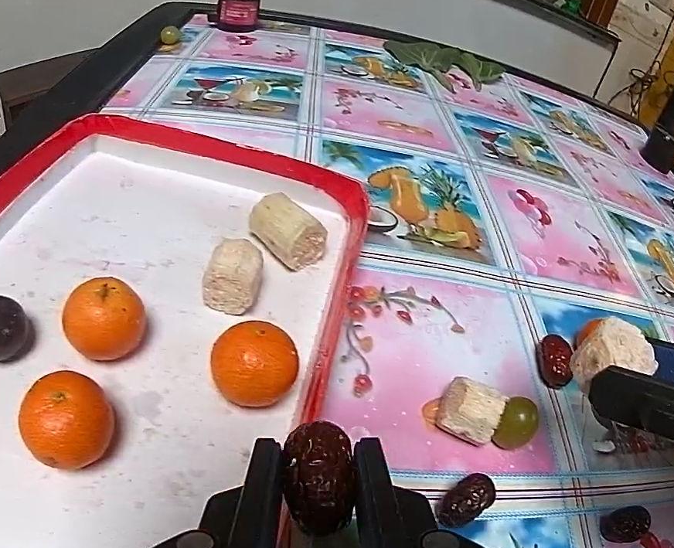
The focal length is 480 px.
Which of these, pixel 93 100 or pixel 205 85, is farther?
pixel 205 85

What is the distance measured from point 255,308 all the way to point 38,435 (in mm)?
125

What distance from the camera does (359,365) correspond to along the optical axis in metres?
0.231

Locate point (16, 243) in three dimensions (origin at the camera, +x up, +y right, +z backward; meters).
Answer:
(0.023, -0.182, -0.229)

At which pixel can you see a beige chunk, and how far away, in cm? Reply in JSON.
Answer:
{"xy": [469, 411], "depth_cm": 19.8}

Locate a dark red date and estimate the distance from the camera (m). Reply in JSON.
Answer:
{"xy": [318, 477], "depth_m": 0.107}

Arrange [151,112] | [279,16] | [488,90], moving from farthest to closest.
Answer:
1. [279,16]
2. [488,90]
3. [151,112]

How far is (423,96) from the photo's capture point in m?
0.529

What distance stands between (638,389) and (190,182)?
27.6cm

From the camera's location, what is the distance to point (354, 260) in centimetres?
24.3

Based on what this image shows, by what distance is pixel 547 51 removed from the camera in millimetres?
1347

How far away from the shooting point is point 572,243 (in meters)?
0.368

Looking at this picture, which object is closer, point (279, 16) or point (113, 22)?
point (279, 16)

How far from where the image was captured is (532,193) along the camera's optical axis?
40.7 centimetres

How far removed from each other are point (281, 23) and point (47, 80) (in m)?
0.814

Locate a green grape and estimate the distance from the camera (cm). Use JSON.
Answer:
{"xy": [515, 423], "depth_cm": 19.9}

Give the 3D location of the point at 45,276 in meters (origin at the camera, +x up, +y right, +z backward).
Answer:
(0.003, -0.151, -0.216)

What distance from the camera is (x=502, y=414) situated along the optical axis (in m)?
0.200

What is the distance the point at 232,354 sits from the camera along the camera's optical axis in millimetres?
180

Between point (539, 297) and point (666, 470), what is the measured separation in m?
0.144

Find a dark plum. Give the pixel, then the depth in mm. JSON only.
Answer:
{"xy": [1, 328], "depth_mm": 165}
